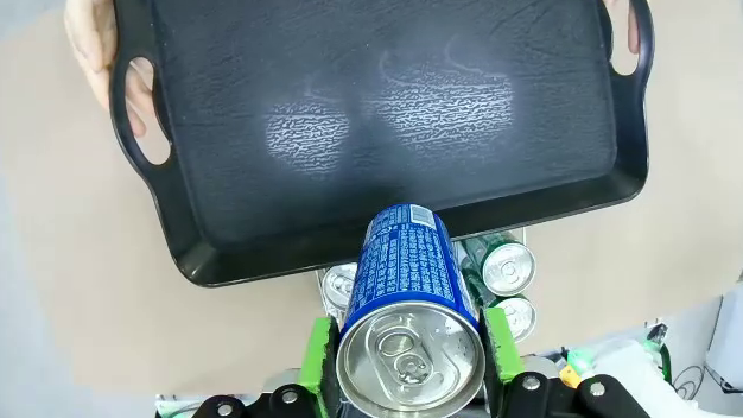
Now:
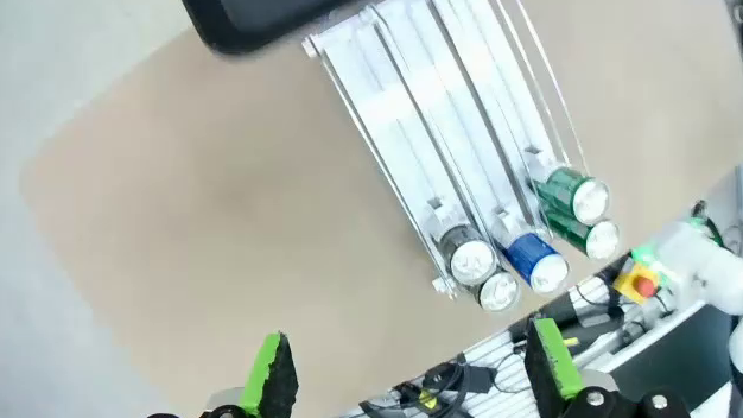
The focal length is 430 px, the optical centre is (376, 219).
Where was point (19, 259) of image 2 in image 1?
out of view
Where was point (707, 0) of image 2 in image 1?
[736, 110]
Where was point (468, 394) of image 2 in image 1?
out of view
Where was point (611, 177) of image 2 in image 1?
[561, 260]
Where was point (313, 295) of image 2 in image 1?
hidden
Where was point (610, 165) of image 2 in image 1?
[563, 247]
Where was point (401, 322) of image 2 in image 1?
[278, 329]
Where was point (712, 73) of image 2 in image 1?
[716, 189]
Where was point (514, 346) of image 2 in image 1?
hidden
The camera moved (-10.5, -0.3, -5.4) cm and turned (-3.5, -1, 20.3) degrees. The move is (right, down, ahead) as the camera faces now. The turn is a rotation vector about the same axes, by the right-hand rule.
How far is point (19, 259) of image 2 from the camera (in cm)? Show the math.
Match in image 1: out of view, so can't triangulate
Depth by eye ≈ 132.1 cm
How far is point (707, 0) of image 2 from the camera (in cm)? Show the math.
Match in image 1: (736, 110)
Lens distortion: too large to triangulate
Depth by eye ≈ 51.0 cm
